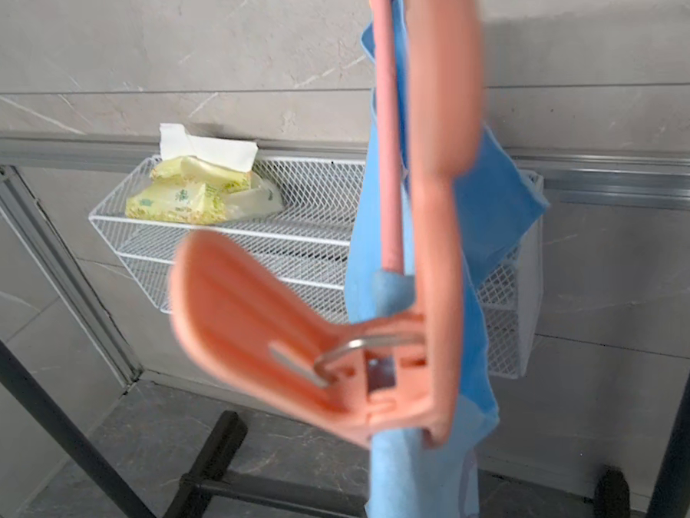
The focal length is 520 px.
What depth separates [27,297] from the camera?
87.6cm

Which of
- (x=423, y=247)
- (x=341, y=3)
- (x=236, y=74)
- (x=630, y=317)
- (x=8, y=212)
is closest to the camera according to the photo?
(x=423, y=247)

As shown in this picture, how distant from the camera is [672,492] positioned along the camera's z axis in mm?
272

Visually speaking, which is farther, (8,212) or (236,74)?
(8,212)

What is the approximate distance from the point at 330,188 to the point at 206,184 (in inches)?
4.39

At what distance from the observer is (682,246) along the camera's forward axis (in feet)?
1.347

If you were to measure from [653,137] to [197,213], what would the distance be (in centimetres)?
38.4

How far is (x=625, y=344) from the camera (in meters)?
0.492

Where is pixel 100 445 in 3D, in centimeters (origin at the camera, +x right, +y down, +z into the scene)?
(-39.3, 28.8, 87.6)

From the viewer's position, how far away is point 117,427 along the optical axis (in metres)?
0.901

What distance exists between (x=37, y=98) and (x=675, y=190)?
0.709m

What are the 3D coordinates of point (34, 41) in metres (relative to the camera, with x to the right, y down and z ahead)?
(-0.333, -0.218, 0.638)

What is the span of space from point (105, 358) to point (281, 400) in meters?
1.011

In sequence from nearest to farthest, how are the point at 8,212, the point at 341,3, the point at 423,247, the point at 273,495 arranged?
the point at 423,247, the point at 341,3, the point at 273,495, the point at 8,212

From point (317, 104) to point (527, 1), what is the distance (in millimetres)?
207

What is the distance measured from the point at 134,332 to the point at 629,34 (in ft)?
2.832

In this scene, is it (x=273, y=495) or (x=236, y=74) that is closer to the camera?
(x=236, y=74)

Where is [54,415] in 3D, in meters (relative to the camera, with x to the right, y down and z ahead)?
(-0.284, 0.148, 0.541)

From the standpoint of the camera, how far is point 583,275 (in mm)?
470

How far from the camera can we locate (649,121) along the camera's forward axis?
0.371 m

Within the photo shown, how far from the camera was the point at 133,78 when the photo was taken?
59.9cm

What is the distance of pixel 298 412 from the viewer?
7.9 centimetres

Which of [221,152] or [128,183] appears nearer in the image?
[221,152]
